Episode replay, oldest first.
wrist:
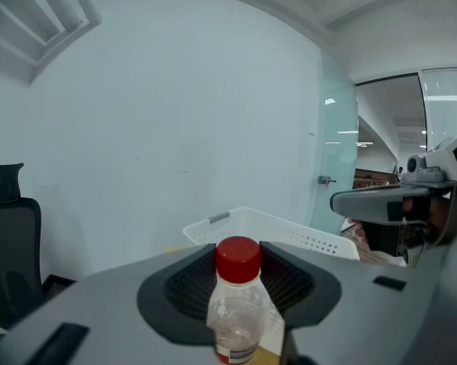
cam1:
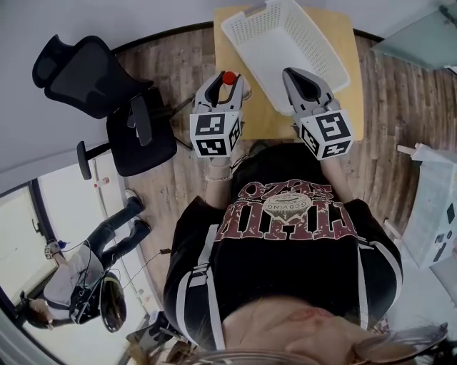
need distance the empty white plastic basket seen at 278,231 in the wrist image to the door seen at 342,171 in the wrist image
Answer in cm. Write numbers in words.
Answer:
One hundred forty-eight centimetres.
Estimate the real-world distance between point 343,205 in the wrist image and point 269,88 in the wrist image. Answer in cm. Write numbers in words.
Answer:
One hundred three centimetres.
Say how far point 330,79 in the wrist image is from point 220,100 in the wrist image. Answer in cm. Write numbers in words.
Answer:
One hundred twenty-nine centimetres.
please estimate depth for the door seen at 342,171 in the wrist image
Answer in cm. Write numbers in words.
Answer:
One hundred twenty-seven centimetres.
